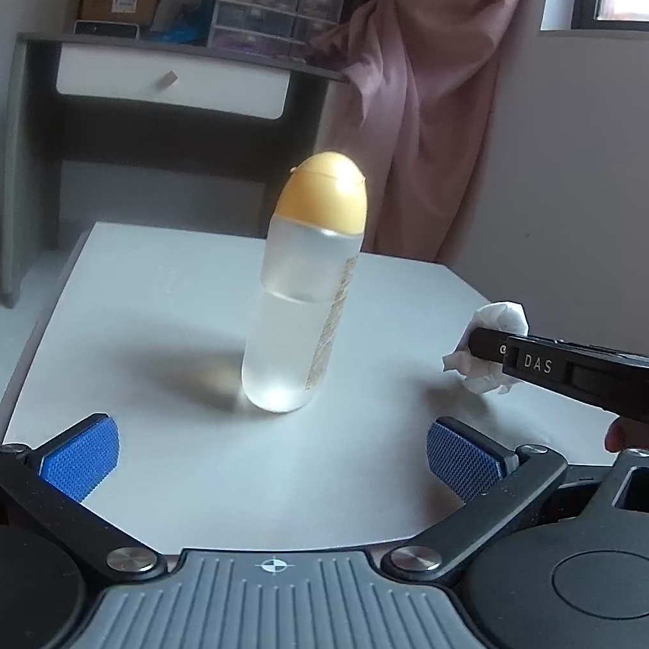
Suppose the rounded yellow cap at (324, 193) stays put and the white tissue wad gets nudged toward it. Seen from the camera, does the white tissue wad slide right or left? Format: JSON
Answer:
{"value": "left"}
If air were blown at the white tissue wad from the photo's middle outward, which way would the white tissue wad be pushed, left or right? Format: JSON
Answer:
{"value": "right"}
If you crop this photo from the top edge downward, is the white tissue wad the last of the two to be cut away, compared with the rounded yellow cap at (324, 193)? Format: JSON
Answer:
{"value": "yes"}
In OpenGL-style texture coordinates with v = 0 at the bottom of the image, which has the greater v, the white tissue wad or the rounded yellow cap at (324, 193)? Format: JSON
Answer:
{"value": "the rounded yellow cap"}
